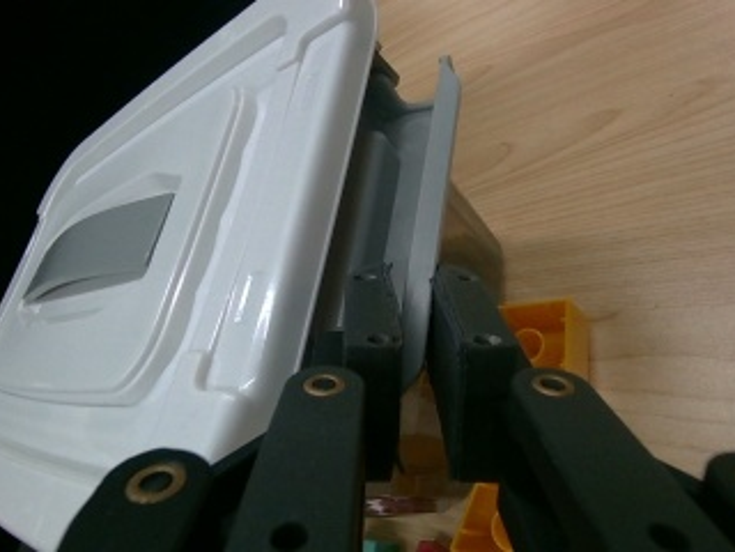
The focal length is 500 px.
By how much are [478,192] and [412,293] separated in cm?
15.7

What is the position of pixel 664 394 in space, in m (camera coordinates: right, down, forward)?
(0.096, 0.038, 0.160)

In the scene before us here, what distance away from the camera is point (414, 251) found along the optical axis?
0.375ft

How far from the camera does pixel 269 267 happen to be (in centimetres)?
10.2

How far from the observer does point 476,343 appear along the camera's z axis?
7.5 cm

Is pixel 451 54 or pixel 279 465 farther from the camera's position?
pixel 451 54

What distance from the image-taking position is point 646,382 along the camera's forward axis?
0.17m

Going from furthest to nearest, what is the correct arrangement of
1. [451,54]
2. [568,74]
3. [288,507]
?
[451,54], [568,74], [288,507]

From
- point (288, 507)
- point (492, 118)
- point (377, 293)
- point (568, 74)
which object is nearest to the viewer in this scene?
point (288, 507)

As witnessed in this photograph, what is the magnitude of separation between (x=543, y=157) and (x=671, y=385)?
0.12 meters

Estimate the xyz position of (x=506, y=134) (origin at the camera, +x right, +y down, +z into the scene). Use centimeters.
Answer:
(7.1, -7.2, 25.3)

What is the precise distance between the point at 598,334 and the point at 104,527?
172 millimetres

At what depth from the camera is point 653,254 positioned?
0.18 metres

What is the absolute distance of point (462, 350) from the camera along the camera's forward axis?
75 millimetres

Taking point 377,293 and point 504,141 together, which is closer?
point 377,293

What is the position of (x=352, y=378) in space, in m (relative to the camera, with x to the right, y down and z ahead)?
(-0.002, 0.015, 0.074)

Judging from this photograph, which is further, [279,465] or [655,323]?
[655,323]

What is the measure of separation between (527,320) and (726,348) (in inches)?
2.42

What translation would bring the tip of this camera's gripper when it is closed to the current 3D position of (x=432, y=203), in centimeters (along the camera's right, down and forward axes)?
(0.7, -2.4, 0.9)

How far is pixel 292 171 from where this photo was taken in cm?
11.6

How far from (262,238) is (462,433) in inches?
2.41

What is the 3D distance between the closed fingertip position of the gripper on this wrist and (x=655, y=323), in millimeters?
108

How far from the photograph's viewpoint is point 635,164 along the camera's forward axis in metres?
0.20

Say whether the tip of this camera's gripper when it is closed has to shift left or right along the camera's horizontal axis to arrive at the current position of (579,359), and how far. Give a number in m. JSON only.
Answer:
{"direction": "right", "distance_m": 0.065}

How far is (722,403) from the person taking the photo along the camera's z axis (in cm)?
14.9

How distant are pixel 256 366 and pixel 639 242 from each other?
15.7 centimetres

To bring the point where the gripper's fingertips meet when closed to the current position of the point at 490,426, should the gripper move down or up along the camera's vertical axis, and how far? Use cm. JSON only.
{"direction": "down", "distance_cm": 1.7}
